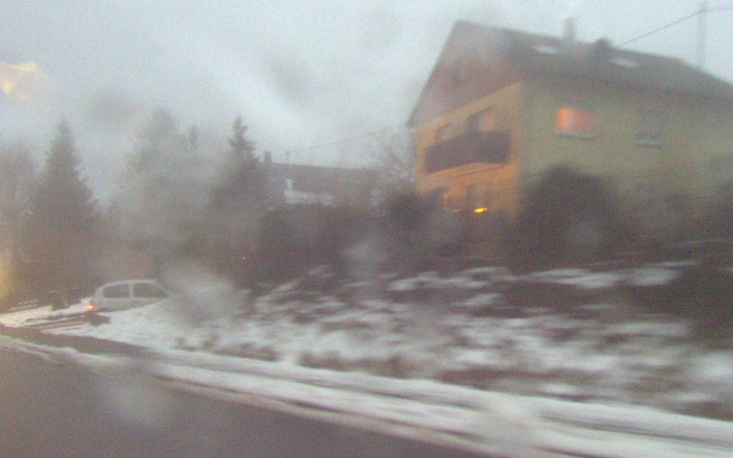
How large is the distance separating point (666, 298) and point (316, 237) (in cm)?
682

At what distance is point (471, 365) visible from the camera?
309 inches

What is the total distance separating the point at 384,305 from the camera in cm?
1025

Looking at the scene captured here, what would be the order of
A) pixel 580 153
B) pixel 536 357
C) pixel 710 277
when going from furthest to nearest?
pixel 580 153, pixel 536 357, pixel 710 277

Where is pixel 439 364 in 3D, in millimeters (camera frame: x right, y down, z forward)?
(1006, 1808, 8172)

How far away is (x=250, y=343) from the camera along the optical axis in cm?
1142

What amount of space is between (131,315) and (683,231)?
14617 millimetres

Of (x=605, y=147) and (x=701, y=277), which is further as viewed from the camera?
(x=605, y=147)

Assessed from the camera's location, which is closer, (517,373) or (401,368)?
(517,373)

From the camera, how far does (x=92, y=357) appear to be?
11745 millimetres

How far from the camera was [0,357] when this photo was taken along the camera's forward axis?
1364cm

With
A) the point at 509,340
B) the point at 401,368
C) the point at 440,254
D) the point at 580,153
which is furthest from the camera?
the point at 580,153

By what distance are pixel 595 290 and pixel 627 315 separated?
612 millimetres

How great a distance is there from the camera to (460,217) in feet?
33.4

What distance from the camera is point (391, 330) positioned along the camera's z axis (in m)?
9.47

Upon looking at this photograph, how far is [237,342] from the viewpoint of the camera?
38.6 ft

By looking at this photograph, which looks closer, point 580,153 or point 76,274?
point 580,153

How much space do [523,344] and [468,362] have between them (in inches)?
30.0

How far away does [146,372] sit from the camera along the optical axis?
9939mm

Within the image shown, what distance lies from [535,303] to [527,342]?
29.5 inches

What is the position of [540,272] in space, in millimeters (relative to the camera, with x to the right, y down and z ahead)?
(2487, 604, 8494)

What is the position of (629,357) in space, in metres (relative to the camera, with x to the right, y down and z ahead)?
(3.00, 1.42, 6.66)

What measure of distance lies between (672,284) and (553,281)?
63.7 inches
